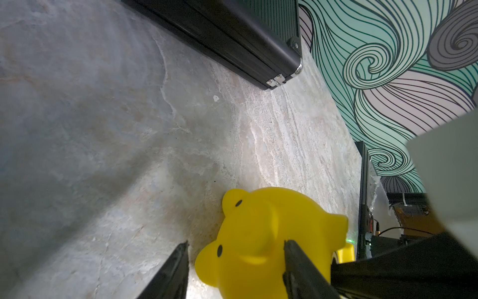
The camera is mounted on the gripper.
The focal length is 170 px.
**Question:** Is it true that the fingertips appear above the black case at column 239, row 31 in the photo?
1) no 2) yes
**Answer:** 1

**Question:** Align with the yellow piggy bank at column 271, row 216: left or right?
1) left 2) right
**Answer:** 2

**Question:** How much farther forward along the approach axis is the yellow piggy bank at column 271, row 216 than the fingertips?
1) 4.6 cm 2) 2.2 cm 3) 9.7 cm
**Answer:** 2

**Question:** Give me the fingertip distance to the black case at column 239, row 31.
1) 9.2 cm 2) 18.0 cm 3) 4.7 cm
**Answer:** 2

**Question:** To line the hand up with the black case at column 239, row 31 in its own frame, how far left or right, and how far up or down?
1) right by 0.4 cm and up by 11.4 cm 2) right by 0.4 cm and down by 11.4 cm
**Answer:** 1

